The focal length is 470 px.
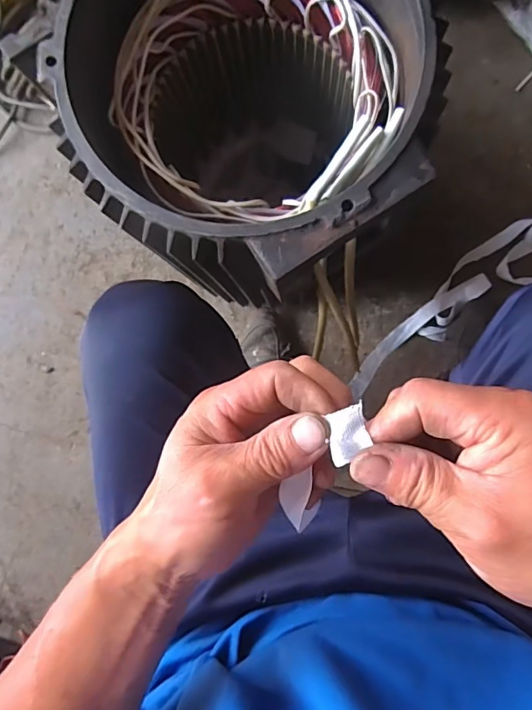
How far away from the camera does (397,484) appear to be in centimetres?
20.0

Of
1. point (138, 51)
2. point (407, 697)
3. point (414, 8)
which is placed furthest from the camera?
point (138, 51)

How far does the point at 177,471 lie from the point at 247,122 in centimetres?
70.2

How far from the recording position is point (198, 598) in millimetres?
368

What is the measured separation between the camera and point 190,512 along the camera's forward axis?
214 millimetres

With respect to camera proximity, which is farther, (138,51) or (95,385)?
(138,51)

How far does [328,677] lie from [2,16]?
1.172 metres

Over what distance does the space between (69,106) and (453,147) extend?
0.688m

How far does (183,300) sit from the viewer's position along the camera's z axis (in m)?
0.408

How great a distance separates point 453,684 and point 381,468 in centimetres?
17.7

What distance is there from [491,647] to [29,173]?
3.360 ft

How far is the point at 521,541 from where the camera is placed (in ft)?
0.583

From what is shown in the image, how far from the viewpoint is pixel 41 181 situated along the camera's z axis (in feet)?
3.029

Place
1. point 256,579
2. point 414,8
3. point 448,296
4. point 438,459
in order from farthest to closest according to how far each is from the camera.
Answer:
point 448,296
point 414,8
point 256,579
point 438,459

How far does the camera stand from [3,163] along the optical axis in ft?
3.009

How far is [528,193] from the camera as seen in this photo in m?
0.815

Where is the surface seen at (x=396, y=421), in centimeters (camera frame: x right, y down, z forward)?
(5.7, 2.8, 20.4)

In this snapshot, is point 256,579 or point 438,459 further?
point 256,579

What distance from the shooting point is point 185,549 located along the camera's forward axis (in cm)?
22.0

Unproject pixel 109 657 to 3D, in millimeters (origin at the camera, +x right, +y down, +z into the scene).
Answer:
(-80, 156, 254)

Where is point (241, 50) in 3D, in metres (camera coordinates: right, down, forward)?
(-0.031, -0.403, 0.598)

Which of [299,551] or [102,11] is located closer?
[299,551]

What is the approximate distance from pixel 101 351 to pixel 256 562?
208 millimetres
